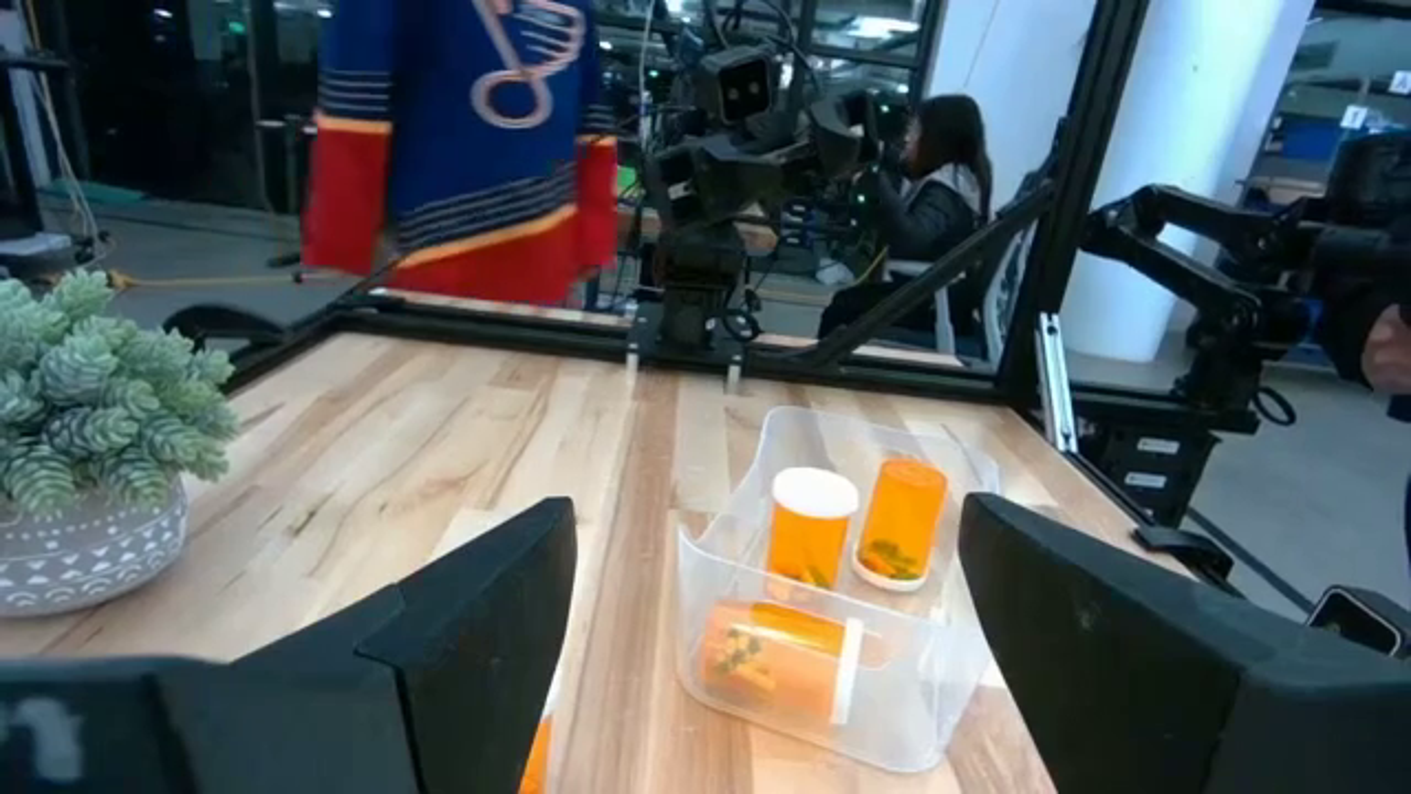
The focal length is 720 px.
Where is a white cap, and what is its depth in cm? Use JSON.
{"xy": [816, 492], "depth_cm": 38.6}
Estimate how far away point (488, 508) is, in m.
0.47
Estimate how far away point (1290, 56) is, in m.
3.31
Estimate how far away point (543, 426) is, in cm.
60.1
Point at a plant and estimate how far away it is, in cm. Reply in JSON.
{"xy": [115, 411], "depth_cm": 30.3}
